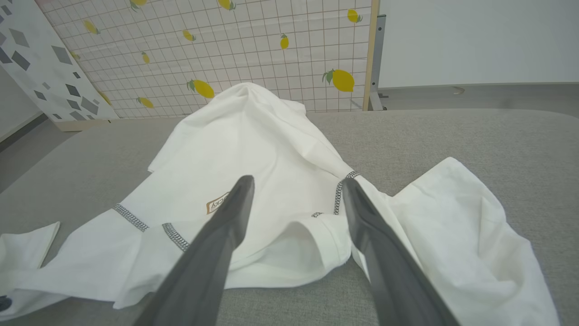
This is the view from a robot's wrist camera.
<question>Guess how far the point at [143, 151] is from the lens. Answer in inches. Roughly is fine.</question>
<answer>It's roughly 15 in from the lens.</answer>
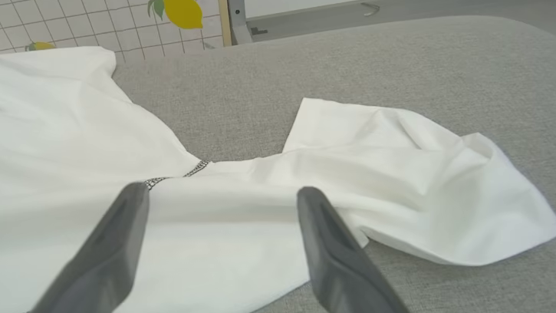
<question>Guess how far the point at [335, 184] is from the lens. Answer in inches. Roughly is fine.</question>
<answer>It's roughly 9 in from the lens.</answer>
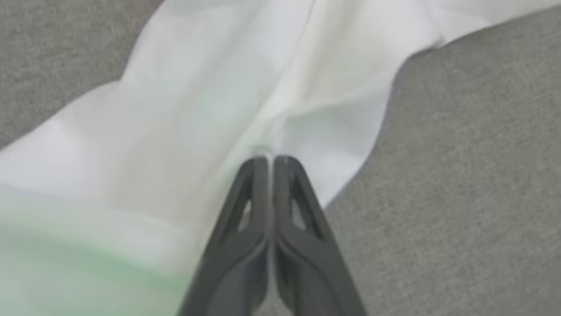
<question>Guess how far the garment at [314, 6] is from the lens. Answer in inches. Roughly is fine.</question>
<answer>It's roughly 6 in from the lens.</answer>
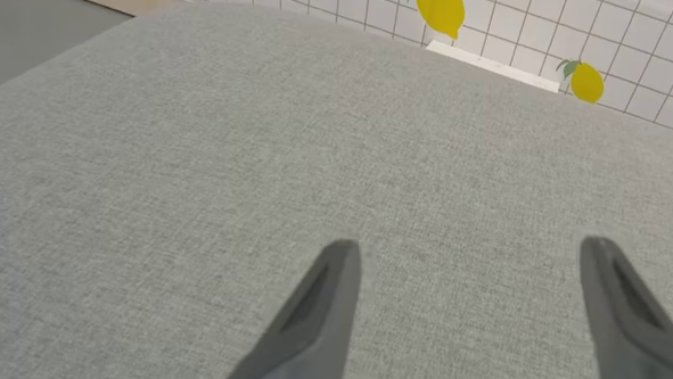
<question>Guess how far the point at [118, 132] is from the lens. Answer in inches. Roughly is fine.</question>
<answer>It's roughly 11 in from the lens.</answer>
